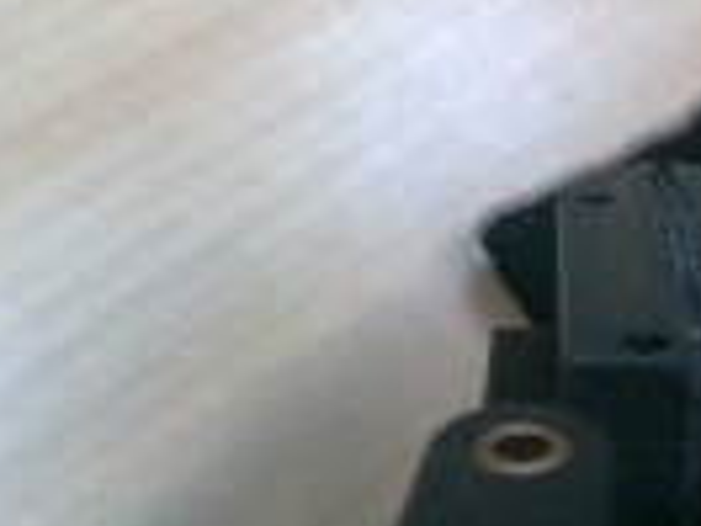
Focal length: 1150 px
Query: What's the z-distance of the point at 331,177 from the camera (centimeters)?
Result: roughly 14.9 cm
Query: which one is more distant the point at 363,23 or the point at 321,379
Result: the point at 363,23
Query: Camera-wise, the point at 639,23 or the point at 225,305, which is closer?
Result: the point at 225,305
Query: Quick one: depth of the point at 257,162 (centimeters)?
Result: roughly 14.9 cm
Query: Can you tell how far the point at 369,231 is from the camera (centimeters)?
Result: roughly 14.6 cm
Query: Distance from the point at 257,162 to the point at 321,379 (centimeters)?
Result: roughly 3.0 cm
